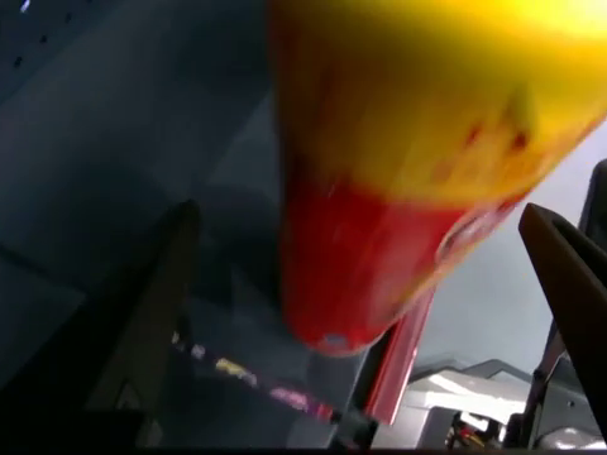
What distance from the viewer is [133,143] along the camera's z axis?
0.290 metres

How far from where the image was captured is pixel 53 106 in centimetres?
30.1

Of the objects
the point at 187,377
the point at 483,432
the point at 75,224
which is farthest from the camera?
the point at 483,432

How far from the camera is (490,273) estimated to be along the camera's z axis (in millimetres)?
1219

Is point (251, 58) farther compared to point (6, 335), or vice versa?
point (251, 58)

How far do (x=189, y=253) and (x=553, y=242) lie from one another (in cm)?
9.9

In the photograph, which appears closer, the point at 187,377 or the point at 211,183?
the point at 187,377

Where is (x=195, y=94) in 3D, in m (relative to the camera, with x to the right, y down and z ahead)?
(-0.078, -0.097, 0.312)

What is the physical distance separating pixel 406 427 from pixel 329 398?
0.764 metres

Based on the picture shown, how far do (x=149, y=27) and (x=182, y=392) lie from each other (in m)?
0.282

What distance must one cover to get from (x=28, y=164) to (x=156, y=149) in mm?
78

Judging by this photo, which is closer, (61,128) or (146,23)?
(61,128)

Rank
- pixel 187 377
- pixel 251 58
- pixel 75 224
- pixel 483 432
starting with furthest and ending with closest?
pixel 483 432 > pixel 251 58 > pixel 75 224 > pixel 187 377

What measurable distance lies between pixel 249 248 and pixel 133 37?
0.678ft

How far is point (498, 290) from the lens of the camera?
3.970 ft

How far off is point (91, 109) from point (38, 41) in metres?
0.062

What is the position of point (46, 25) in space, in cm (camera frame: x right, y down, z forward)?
(-18.1, -14.2, 30.9)

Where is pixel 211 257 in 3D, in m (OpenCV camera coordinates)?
(-0.054, 0.018, 0.254)

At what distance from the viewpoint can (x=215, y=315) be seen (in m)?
0.238

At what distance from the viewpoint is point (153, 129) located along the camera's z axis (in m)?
0.296

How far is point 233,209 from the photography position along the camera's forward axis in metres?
0.269

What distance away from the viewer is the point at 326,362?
0.226m

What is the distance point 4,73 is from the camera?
0.294m
